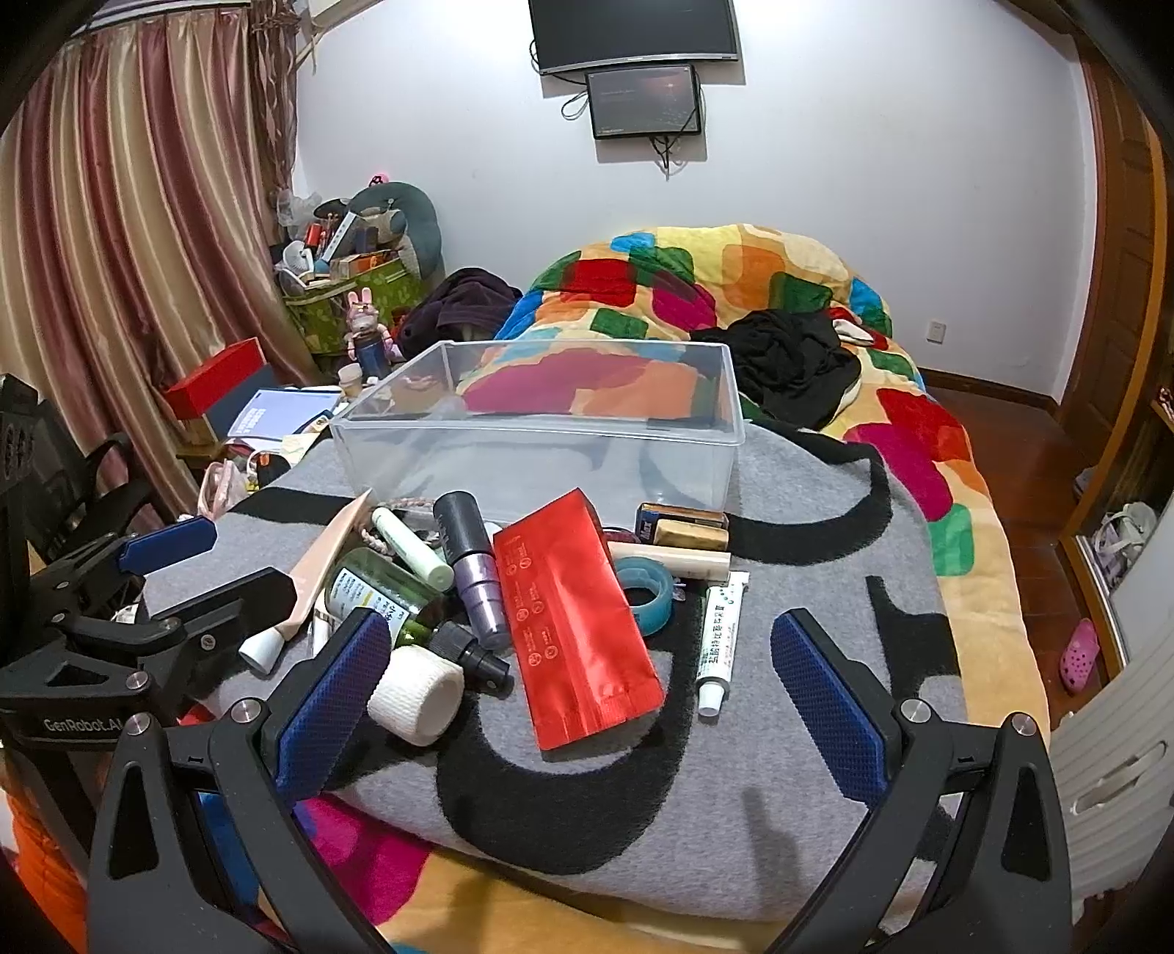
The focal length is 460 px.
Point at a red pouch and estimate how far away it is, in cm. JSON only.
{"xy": [585, 664], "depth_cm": 17.3}
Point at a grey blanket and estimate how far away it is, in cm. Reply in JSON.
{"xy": [727, 816], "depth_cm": 13.2}
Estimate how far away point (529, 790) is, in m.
0.147
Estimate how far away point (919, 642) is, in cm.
17.8
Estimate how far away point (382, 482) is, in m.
0.292
